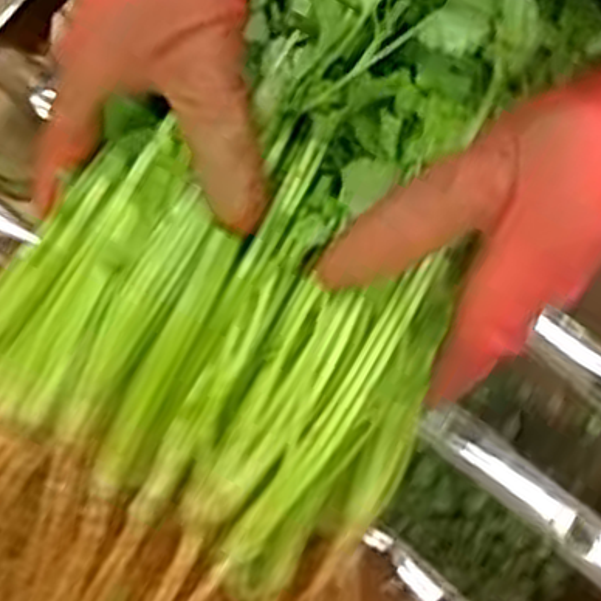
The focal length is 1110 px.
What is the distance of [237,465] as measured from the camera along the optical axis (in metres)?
0.367

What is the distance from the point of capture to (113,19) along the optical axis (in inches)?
14.31

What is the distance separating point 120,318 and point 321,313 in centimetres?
6.8

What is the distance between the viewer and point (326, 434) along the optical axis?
0.366 metres

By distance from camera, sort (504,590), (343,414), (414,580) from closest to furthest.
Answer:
1. (343,414)
2. (414,580)
3. (504,590)

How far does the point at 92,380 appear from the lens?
0.378 metres

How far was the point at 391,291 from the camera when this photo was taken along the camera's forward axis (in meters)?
0.368

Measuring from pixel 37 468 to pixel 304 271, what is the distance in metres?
0.115

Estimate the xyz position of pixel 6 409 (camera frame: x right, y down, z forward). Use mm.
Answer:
(-100, 37, 389)

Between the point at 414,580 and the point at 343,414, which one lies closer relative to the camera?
the point at 343,414

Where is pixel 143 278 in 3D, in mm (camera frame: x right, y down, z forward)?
(-53, -8, 379)

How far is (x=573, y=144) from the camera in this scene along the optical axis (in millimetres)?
339

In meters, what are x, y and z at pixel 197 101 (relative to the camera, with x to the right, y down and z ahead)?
(-0.034, -0.066, 0.364)

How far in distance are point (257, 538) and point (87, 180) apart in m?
0.136

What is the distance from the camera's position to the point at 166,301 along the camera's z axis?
0.379 meters

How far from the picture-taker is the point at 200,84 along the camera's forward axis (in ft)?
1.187

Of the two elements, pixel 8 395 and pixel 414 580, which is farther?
pixel 414 580

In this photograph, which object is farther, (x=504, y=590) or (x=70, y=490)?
(x=504, y=590)

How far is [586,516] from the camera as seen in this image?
485mm

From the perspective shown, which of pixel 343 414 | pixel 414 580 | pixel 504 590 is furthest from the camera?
pixel 504 590

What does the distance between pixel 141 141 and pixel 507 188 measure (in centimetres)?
12.7

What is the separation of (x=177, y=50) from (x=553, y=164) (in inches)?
4.99

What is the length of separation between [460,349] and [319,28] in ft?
0.389
